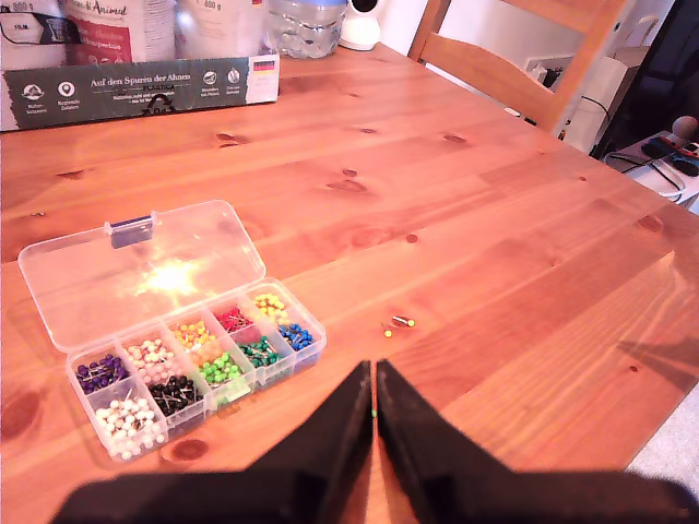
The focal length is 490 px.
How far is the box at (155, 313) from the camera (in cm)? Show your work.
Real size ~ 12.6 cm
Opposite edges: (67, 359), (261, 259)
Apparent size = sqrt((261 - 67)**2 + (359 - 259)**2) = 218 px
Distance = focal length * real size / apparent size = 490 * 12.6 / 218 = 28.3 cm
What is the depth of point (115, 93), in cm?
45.8
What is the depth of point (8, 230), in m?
0.336
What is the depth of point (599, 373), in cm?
33.8
